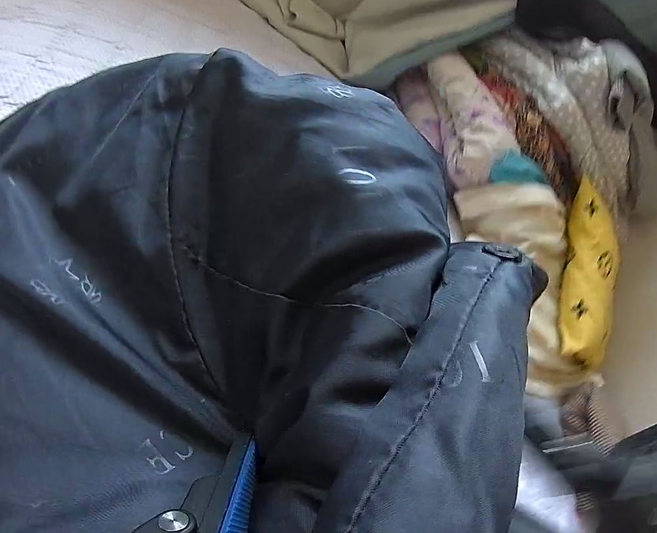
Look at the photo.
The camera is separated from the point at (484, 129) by 59 centimeters.
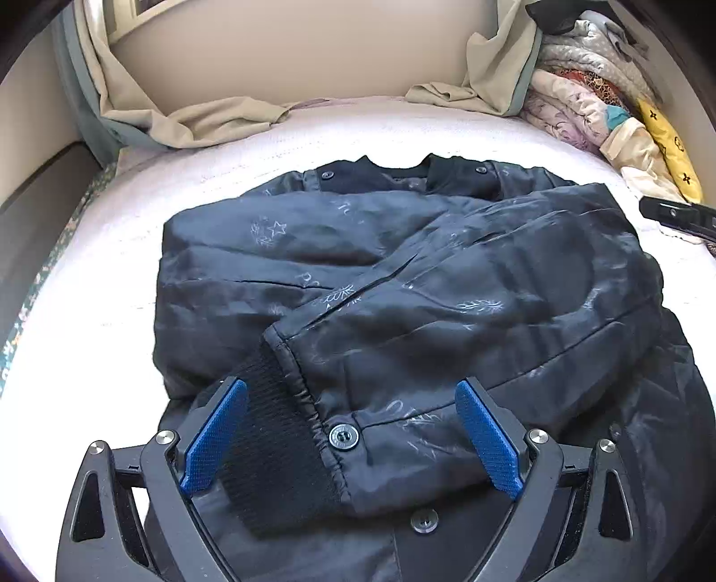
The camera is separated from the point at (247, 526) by 10 centimeters.
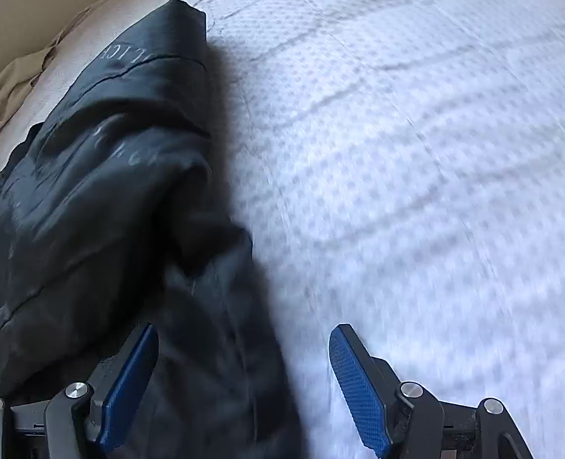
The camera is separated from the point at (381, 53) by 15 centimeters.
